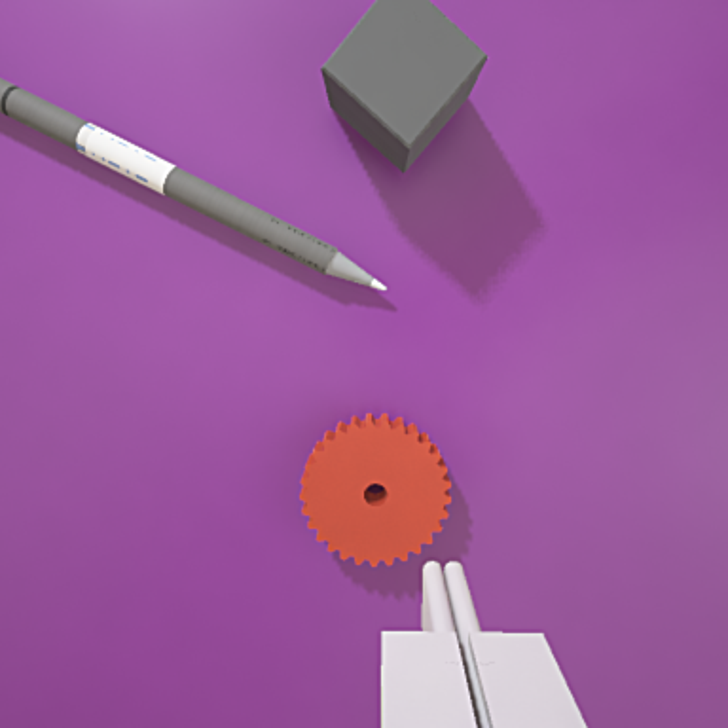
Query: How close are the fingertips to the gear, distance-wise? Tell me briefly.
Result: 3.2 cm from the fingertips.
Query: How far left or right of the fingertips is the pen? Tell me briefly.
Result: Around 8.4 cm left.
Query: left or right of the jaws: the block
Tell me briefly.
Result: Left!
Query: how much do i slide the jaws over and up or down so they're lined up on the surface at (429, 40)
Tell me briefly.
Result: Move the gripper 0.5 cm left and 14.0 cm up.
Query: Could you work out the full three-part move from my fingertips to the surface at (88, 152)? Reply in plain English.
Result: 10.0 cm left, 11.9 cm up and 2.8 cm forward in the hand's frame.
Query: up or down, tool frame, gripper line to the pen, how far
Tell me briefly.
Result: You need 11.5 cm up.
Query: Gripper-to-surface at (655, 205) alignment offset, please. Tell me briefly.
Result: That's 6.7 cm right and 10.5 cm up.
